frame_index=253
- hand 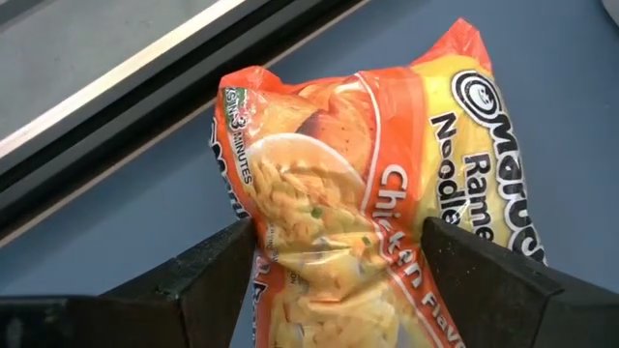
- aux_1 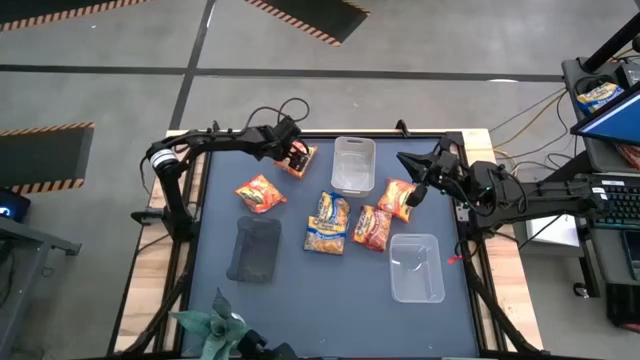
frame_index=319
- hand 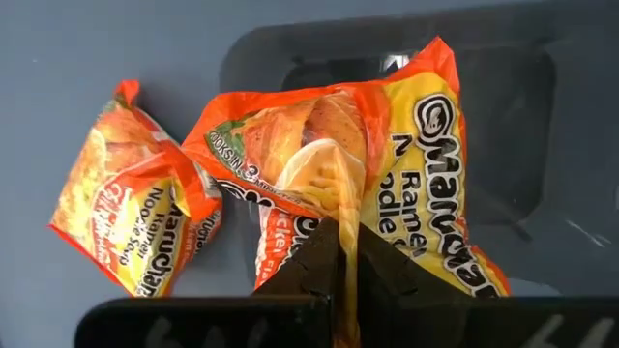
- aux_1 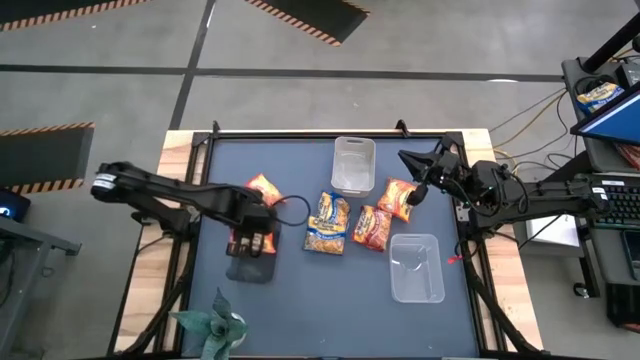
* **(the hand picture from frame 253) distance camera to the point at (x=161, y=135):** 147 millimeters
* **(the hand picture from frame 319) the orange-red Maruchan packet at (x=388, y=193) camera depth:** 110 millimeters
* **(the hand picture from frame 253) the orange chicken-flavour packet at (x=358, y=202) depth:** 99 millimeters
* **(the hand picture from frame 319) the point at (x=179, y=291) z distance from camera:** 283 millimeters
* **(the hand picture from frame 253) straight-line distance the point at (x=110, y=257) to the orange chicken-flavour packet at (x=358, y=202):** 120 millimeters
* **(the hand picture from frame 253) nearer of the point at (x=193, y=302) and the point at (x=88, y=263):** the point at (x=193, y=302)
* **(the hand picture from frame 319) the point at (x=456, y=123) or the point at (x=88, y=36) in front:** the point at (x=456, y=123)
